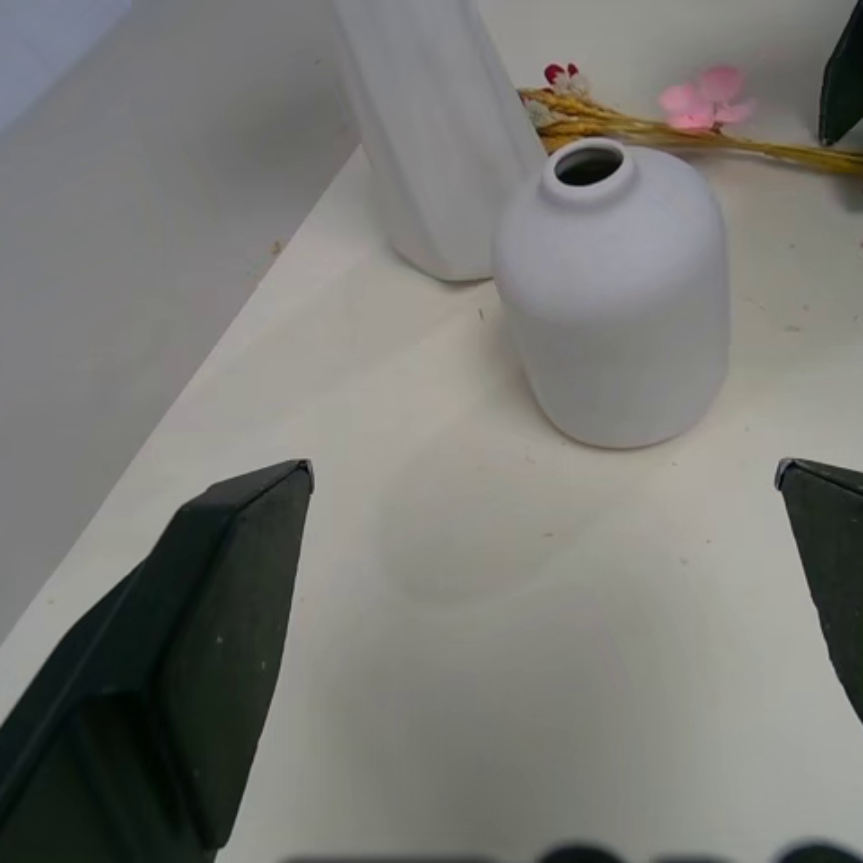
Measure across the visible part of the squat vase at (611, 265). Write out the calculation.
Actual span ≈ 7.7 cm
Endpoints: (611, 139), (611, 448)
Span in the image = 448 − 139 = 309 px
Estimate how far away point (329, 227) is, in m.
0.285
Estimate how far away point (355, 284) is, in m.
0.265
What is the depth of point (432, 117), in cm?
19.9
